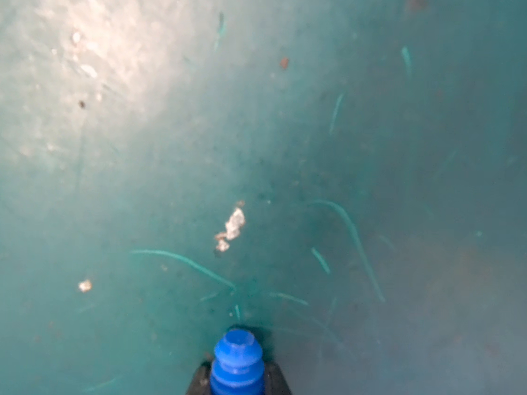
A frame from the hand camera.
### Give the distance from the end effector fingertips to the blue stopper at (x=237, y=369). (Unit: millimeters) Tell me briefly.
Straight-line range from the fingertips to the blue stopper at (x=237, y=369): 16 mm.

